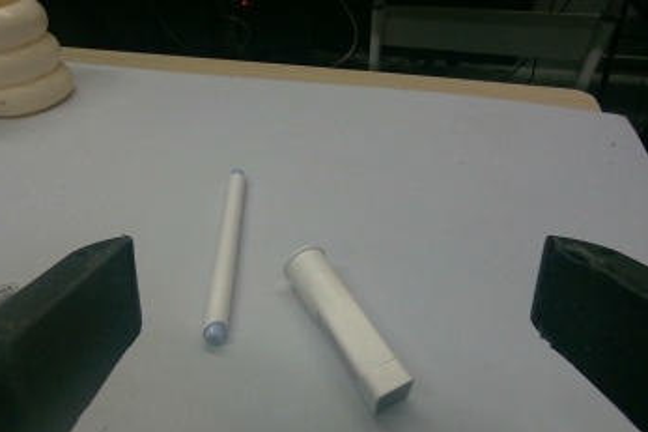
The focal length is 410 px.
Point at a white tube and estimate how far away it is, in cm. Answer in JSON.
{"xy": [383, 380], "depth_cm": 16.7}
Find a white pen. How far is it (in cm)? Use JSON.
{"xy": [219, 305], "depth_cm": 21.4}
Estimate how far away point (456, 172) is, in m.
0.302
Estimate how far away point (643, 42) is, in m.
1.578
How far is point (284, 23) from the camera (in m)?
1.690
